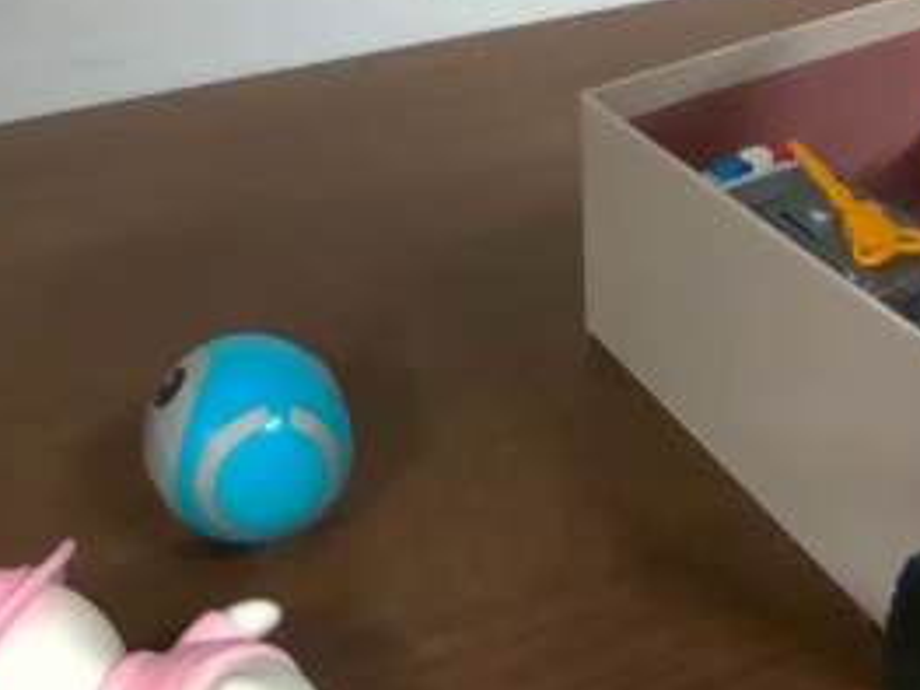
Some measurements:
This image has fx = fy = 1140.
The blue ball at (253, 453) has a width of 5.7 cm.
